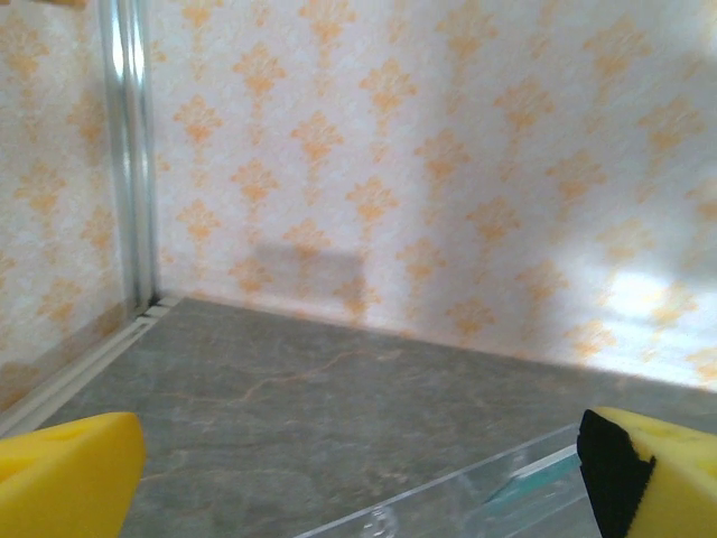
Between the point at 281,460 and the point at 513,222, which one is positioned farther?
the point at 513,222

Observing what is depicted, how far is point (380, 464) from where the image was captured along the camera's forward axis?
0.363 m

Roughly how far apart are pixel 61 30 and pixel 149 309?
0.320m

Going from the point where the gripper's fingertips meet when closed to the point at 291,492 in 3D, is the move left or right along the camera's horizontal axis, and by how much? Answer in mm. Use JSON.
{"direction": "left", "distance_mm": 47}

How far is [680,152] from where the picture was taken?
1.458 ft

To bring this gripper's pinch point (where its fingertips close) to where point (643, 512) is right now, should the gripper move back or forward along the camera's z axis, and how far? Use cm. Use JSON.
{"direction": "back", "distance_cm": 2.1}

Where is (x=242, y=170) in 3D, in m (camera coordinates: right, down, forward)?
(-0.134, -0.120, 0.533)

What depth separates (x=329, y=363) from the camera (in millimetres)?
483

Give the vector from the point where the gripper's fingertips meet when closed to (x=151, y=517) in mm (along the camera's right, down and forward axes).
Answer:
(-138, 133, 203)

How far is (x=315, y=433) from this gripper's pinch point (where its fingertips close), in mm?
314

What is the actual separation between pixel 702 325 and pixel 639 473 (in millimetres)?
556

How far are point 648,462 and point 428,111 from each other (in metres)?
0.451

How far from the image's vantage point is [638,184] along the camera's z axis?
46.2 centimetres

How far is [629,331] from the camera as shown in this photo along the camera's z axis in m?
0.518

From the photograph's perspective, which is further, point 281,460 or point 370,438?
point 370,438

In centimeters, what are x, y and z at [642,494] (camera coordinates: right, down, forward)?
(4.8, 3.7, 7.3)

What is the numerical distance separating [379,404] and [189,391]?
0.181 meters

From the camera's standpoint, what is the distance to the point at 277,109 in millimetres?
500

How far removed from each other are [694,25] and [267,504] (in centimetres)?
55.4

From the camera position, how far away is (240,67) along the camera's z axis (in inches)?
19.29

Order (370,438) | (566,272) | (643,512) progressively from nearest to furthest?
(643,512) → (370,438) → (566,272)

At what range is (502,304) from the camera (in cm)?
53.4

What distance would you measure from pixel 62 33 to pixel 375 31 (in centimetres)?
30.6

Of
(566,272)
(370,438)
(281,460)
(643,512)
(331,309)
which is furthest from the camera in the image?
(331,309)

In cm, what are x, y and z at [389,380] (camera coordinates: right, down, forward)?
(3.8, 11.7, 46.7)

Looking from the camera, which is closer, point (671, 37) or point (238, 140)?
point (671, 37)

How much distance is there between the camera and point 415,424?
412 mm
